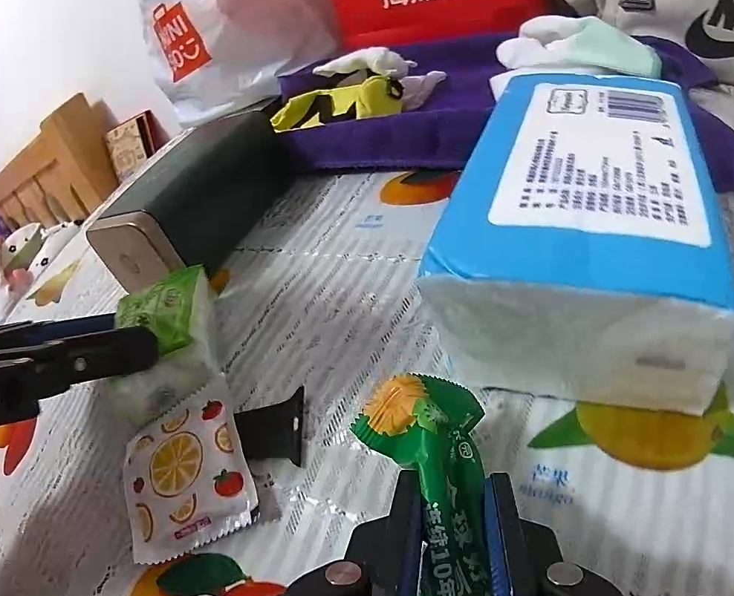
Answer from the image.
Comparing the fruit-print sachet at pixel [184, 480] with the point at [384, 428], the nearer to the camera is the point at [384, 428].
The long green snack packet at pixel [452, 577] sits 89 mm from the camera.
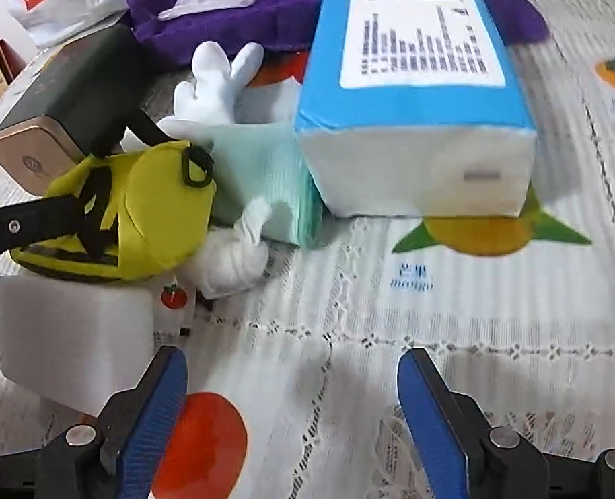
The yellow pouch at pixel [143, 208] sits 149 mm from the camera.
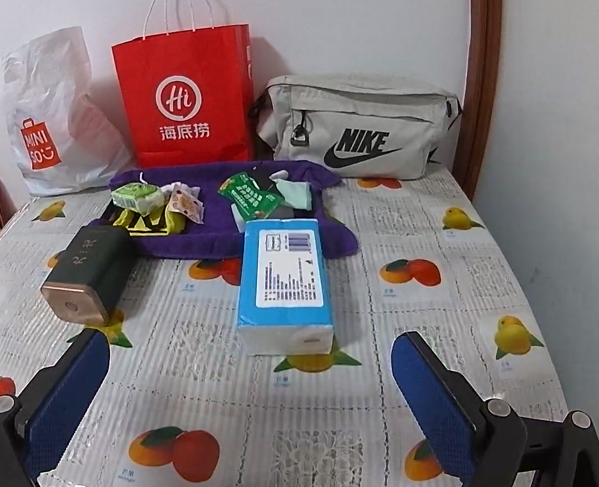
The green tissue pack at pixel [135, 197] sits 455 mm from the camera.
